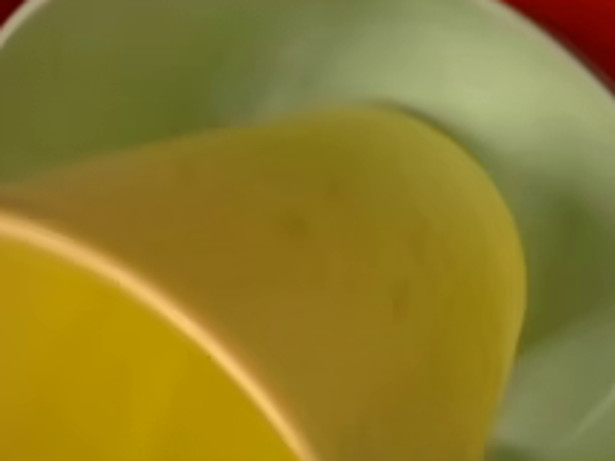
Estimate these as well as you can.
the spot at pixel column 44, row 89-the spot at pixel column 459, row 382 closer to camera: the spot at pixel column 459, row 382
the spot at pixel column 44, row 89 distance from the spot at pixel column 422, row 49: 0.05m
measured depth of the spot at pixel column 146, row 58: 0.14m
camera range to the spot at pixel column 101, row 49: 0.13m
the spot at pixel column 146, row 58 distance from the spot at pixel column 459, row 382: 0.07m
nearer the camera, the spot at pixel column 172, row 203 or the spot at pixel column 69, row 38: the spot at pixel column 172, row 203
